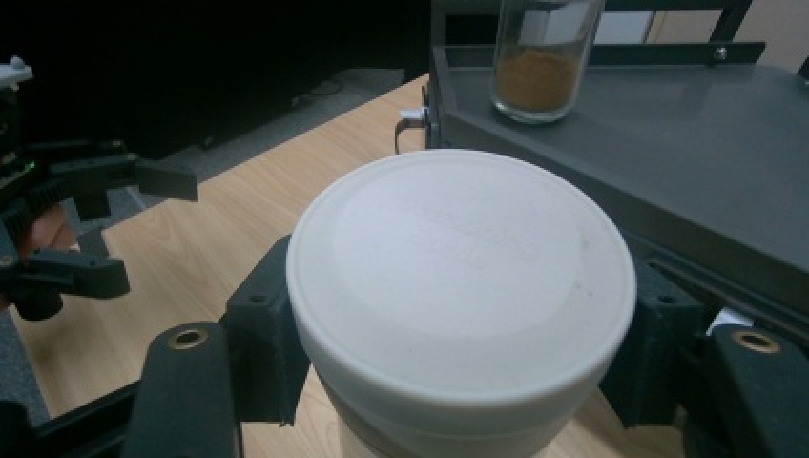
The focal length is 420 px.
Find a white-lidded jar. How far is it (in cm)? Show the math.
Location: (462, 271)
Edges: (292, 303), (632, 303)
Apparent size = 632 - 292 = 340 px
Real size: about 5.4 cm
Distance from the camera = focal length * real size / apparent size = 420 * 5.4 / 340 = 6.7 cm
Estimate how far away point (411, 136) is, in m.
0.534
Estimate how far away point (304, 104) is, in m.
1.944
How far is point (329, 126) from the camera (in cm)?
55.2
